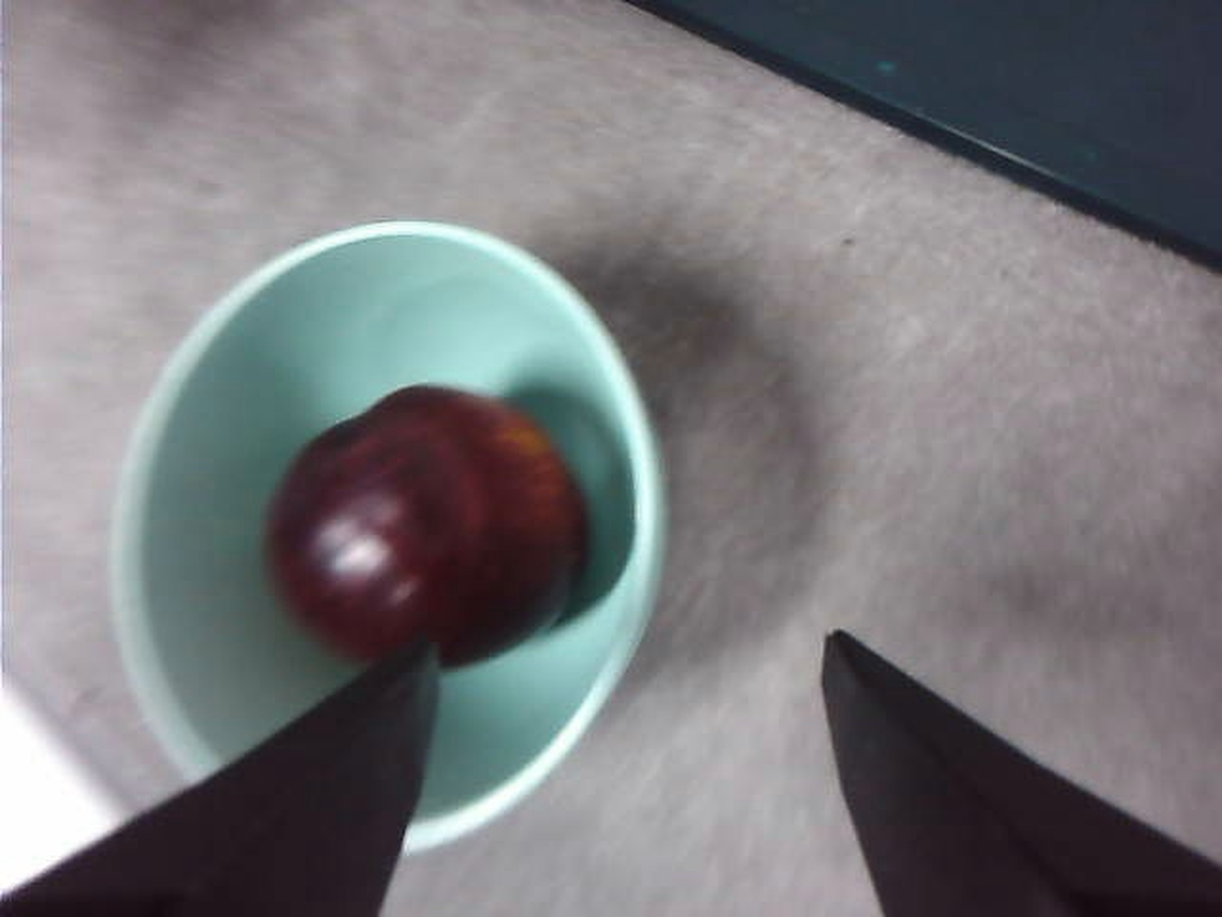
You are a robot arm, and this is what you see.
If a marble started at the pale green bowl at pixel (371, 310) and rolled straight toward the left edge of the photo, would it cross the photo's centre line?
Answer:
no
Would the pale green bowl at pixel (371, 310) have to move leftward in the picture to reach its centre?
Answer:
no
